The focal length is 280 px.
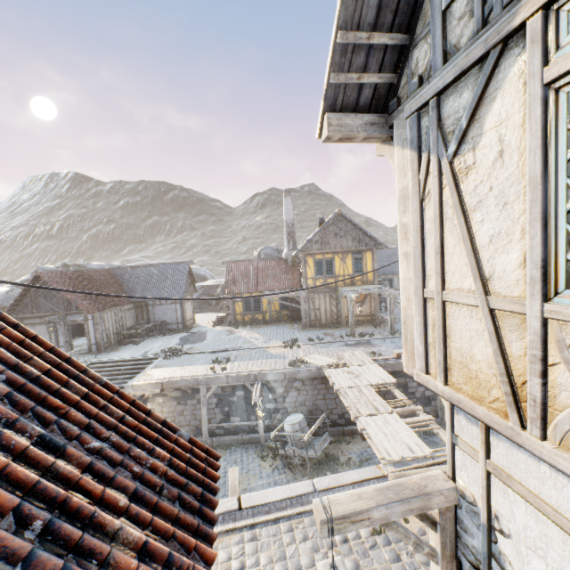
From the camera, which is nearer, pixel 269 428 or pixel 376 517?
pixel 376 517

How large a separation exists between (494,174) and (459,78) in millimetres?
914

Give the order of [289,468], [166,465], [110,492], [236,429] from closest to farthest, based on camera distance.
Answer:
[110,492]
[166,465]
[289,468]
[236,429]

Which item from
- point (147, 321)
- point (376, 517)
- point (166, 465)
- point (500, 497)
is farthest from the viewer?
point (147, 321)

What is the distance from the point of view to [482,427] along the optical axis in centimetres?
265

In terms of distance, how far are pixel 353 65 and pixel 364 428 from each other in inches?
355

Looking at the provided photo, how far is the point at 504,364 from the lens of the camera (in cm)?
217

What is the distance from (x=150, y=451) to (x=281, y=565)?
13.8ft

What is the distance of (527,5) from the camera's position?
1774 mm

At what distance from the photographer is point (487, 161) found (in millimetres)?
2189

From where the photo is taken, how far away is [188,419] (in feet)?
46.4

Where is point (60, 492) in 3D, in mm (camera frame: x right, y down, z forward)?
(-1590, 1471, 2016)

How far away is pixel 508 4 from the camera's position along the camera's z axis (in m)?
2.00

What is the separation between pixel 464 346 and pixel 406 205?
160 centimetres

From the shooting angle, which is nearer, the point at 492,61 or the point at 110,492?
the point at 492,61

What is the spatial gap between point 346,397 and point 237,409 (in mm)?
6214

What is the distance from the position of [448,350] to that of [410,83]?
9.29 feet

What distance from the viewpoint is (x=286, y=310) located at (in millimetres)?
25719

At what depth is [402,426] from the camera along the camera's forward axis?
8.62 meters

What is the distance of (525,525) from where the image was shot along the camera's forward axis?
7.73 feet

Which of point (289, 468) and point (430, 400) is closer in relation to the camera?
point (289, 468)

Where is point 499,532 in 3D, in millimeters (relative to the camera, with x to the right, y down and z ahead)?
(1968, 2271, 2619)

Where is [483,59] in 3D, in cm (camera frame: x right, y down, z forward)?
(149, -169, 214)
